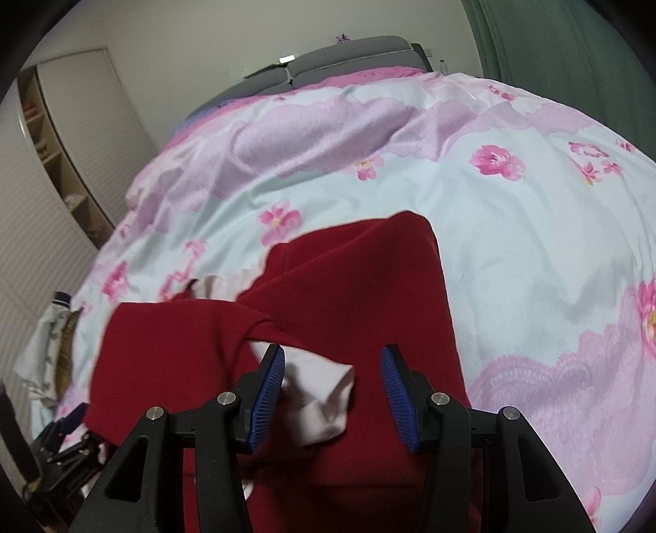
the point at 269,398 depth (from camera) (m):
0.088
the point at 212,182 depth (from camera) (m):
0.298
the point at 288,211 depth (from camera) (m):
0.246
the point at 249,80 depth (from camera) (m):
1.291
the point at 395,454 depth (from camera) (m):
0.102
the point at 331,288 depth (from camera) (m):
0.153
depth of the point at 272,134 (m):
0.281
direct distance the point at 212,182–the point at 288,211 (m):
0.146
